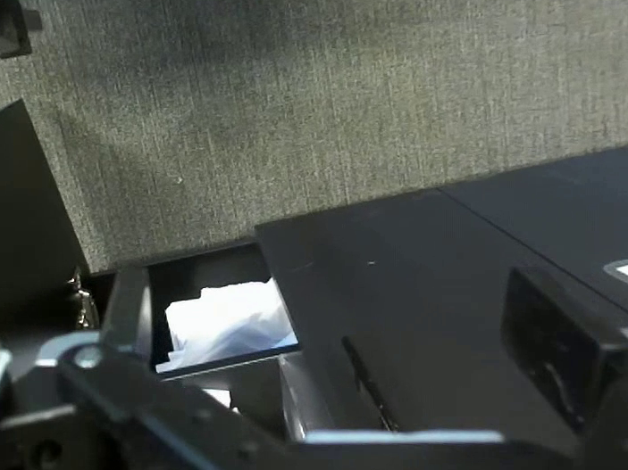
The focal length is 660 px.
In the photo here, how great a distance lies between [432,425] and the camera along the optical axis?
1.894 feet

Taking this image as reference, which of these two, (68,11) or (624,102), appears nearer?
(68,11)

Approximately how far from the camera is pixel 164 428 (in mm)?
87

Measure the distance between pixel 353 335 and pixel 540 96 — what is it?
726 mm

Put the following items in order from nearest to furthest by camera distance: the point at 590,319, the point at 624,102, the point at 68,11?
the point at 590,319, the point at 68,11, the point at 624,102

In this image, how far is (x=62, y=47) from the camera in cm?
107.6

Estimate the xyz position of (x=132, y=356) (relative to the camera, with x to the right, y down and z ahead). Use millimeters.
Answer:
(-32, 22, 113)

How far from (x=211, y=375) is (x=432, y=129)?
703 mm

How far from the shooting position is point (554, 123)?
1.288 meters

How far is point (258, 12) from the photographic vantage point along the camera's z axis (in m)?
1.132

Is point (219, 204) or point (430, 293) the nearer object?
point (430, 293)

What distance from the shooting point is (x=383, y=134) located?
1244 millimetres

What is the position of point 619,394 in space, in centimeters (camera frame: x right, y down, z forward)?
(4.5, 2.4, 10.7)

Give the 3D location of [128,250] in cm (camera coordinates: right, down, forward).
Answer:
(-35.3, 2.9, 121.2)

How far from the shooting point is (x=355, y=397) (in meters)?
0.635

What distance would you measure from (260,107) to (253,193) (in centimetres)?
16.1

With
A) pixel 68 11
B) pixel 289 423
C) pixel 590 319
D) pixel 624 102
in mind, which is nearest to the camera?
pixel 590 319

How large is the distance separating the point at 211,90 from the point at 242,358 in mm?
563

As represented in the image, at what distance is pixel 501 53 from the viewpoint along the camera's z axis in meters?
1.227

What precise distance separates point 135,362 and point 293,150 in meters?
1.127

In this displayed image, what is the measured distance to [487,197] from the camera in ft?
3.817

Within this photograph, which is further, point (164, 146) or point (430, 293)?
point (164, 146)
